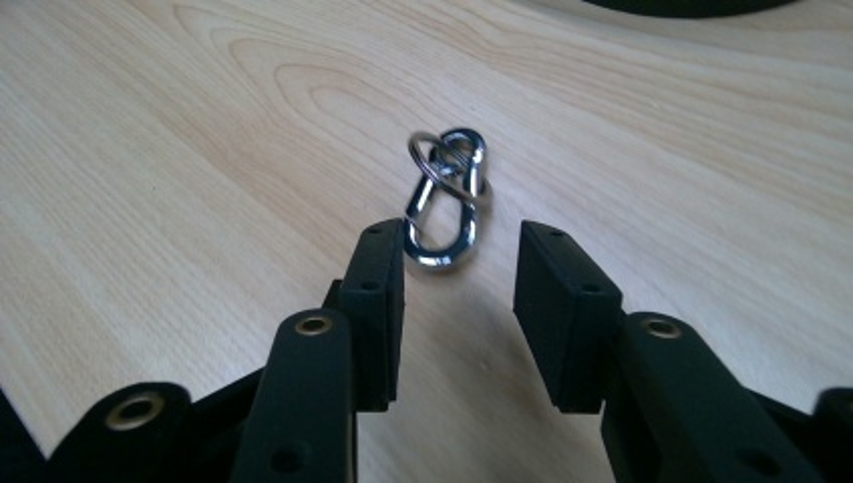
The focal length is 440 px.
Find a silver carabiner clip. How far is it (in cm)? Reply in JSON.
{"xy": [453, 166], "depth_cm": 13.9}
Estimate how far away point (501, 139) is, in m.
0.144
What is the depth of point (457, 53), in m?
0.164
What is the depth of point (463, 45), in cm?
16.5
